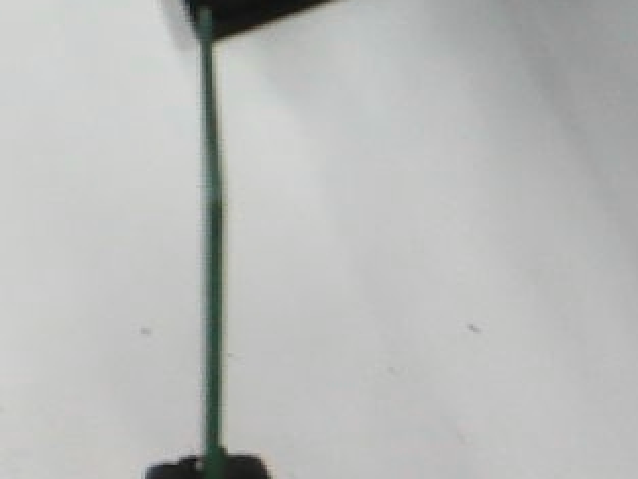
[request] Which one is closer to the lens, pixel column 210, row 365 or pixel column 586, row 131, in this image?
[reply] pixel column 210, row 365
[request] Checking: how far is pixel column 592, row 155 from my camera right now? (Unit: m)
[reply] about 0.286 m
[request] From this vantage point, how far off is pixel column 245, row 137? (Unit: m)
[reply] about 0.282 m
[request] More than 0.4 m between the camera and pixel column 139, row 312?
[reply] no
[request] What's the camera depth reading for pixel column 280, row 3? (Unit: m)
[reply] about 0.298 m
